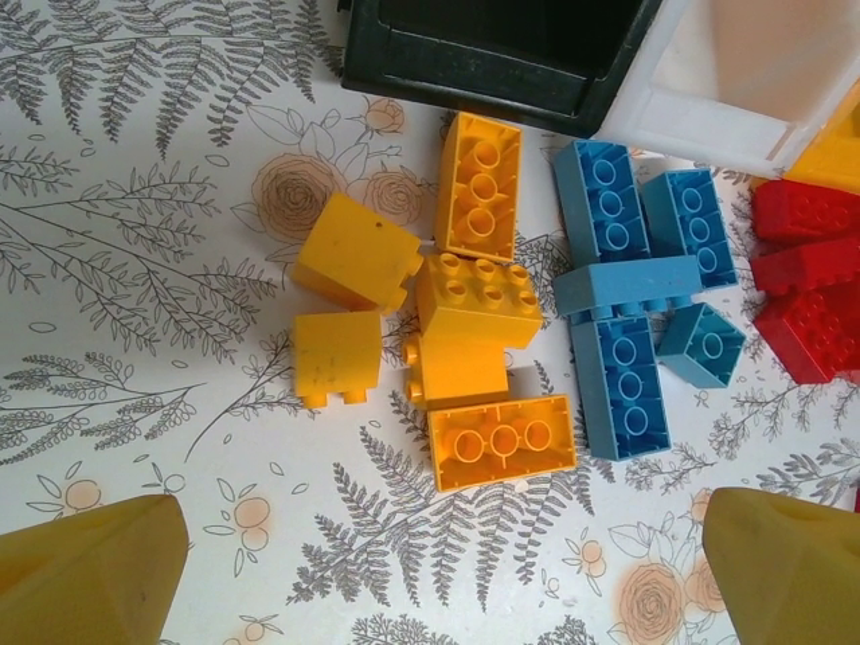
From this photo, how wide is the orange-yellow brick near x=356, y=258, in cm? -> Around 3.8 centimeters across.
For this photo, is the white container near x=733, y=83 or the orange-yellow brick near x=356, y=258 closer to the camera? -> Should be the orange-yellow brick.
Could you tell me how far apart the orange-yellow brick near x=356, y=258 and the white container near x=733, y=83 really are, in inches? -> About 10.6 inches.
